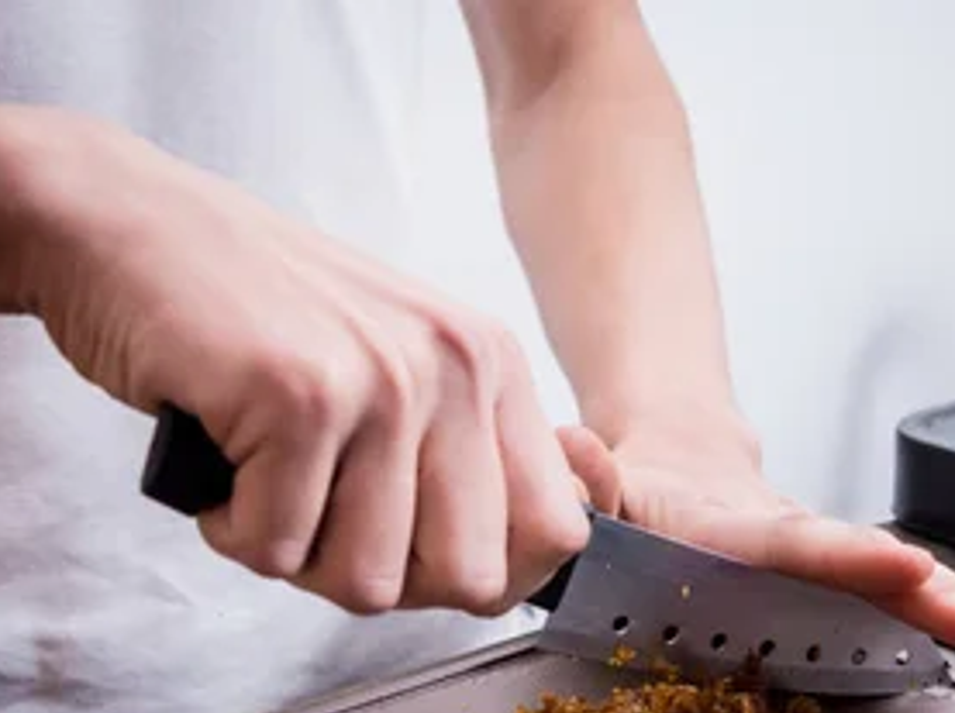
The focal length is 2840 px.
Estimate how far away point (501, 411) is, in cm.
82.3
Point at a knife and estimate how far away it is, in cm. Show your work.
Location: (646, 601)
Edges: (149, 463), (942, 676)
Size in pixels = √((942 - 149)² + (676 - 463)²) = 821 px
True size ≈ 25.9 cm
Depth = focal length × true size / size in pixels = 2840 × 25.9 / 821 = 89.6 cm
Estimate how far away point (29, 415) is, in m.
0.953
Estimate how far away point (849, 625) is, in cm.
89.4
